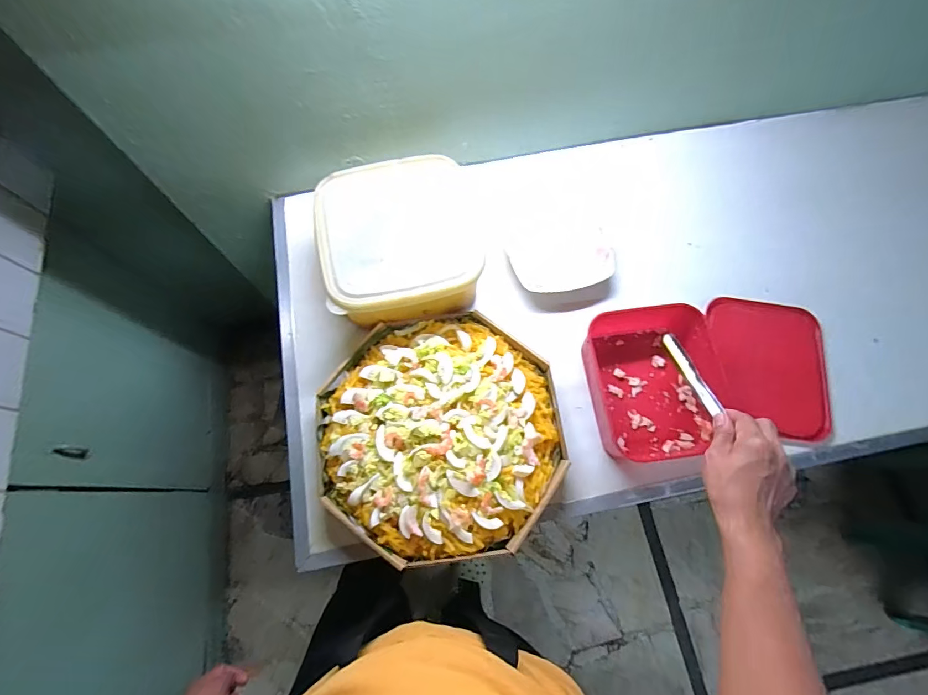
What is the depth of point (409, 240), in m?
0.568
